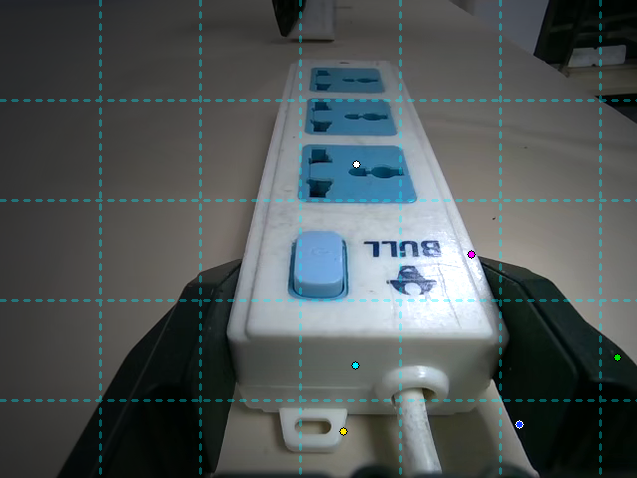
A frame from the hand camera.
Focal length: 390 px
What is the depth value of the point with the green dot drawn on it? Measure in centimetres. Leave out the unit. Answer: 6.1
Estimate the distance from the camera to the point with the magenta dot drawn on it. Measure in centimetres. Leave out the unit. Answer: 9.2
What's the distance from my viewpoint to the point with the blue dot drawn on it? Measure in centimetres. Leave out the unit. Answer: 7.4
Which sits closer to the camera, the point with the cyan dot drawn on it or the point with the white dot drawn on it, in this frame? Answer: point with the cyan dot drawn on it
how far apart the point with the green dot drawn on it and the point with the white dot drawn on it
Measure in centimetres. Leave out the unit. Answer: 8.3
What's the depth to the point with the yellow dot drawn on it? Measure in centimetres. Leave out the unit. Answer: 9.2
